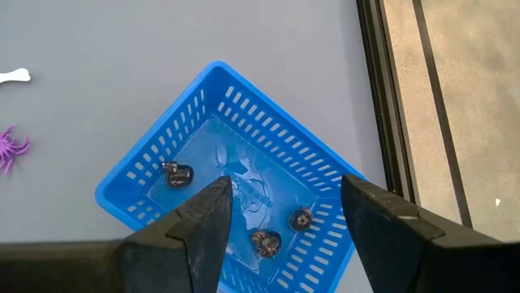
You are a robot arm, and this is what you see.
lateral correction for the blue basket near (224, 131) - left: 4.0cm
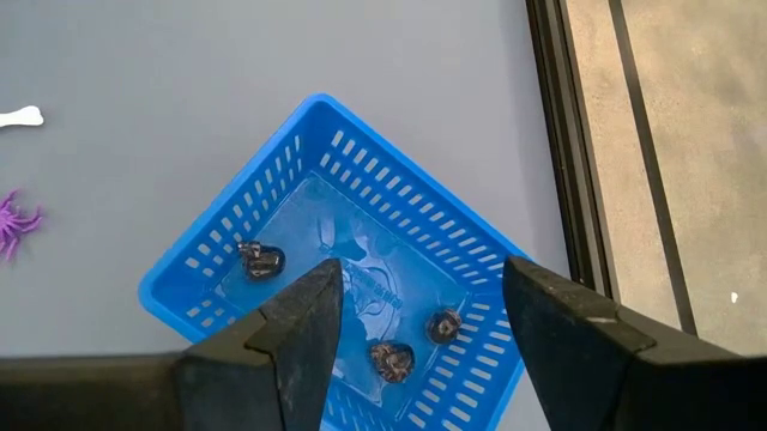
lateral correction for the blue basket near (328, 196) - left: 4.1cm
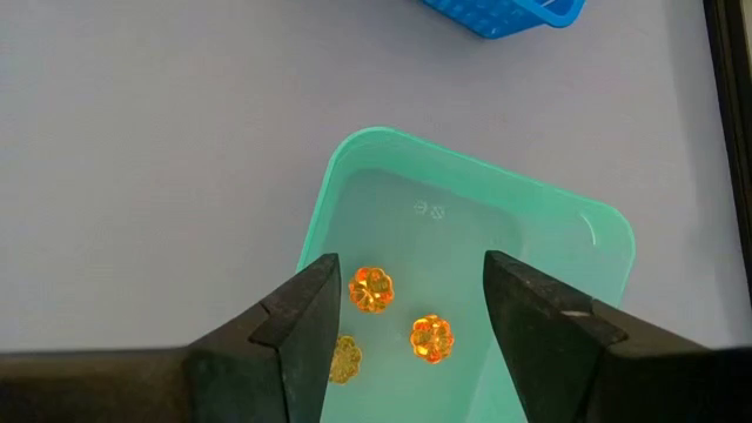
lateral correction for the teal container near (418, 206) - right: 1.3cm
